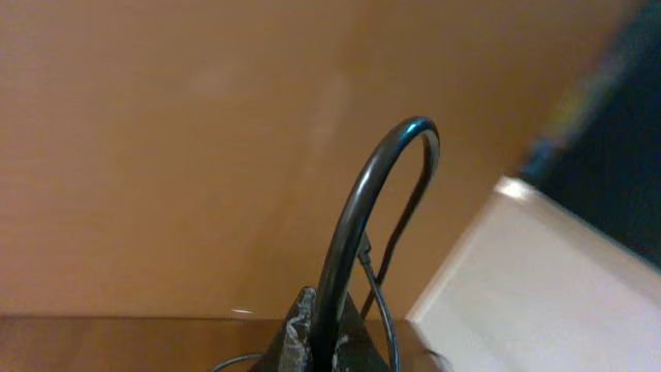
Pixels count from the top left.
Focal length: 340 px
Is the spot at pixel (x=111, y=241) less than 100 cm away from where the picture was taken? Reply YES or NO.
YES.
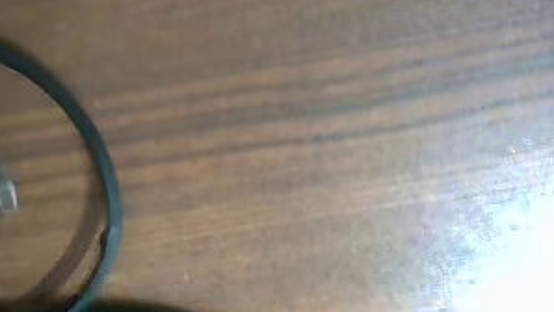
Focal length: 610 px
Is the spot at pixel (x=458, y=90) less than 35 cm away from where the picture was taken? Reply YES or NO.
YES.
